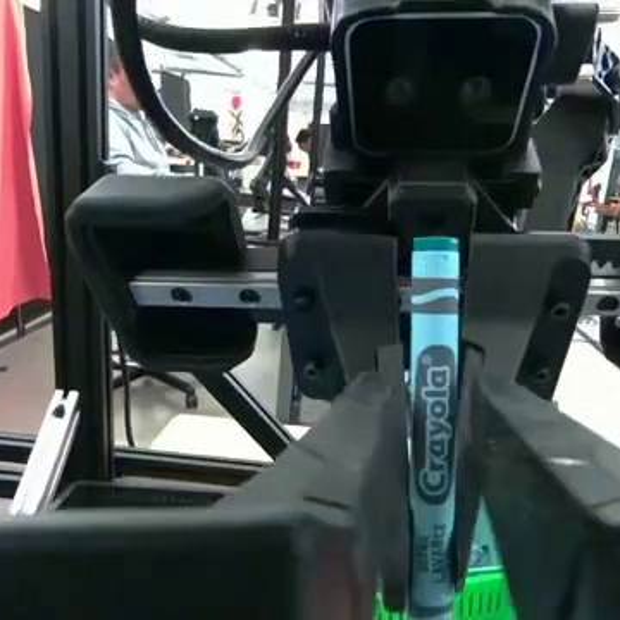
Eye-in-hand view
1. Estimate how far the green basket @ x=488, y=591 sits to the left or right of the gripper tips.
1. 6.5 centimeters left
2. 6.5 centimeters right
2
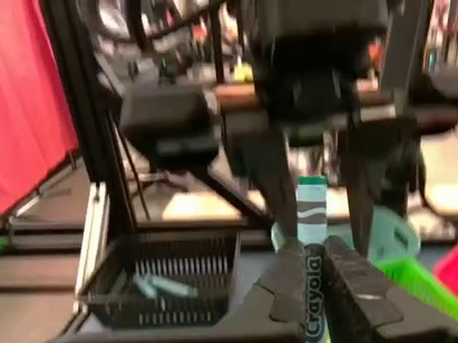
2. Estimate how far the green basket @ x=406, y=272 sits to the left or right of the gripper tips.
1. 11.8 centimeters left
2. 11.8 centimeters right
2
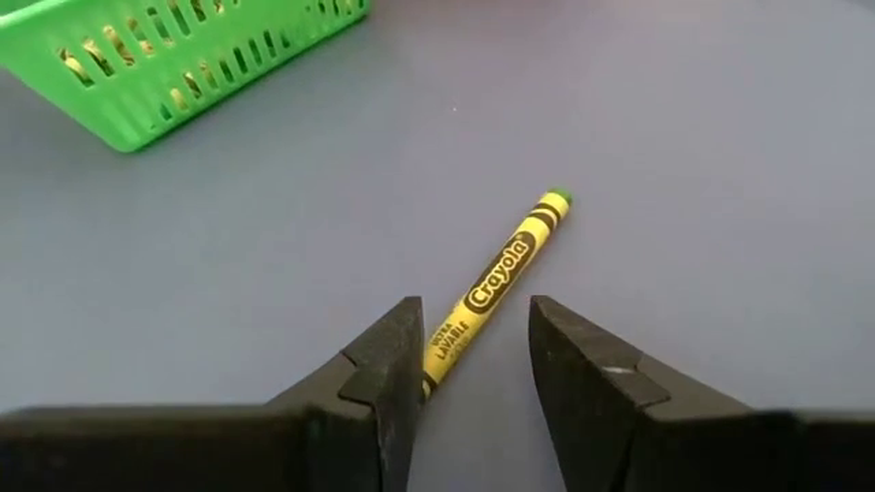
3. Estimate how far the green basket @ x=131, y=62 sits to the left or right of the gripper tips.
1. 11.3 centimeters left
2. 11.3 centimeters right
1
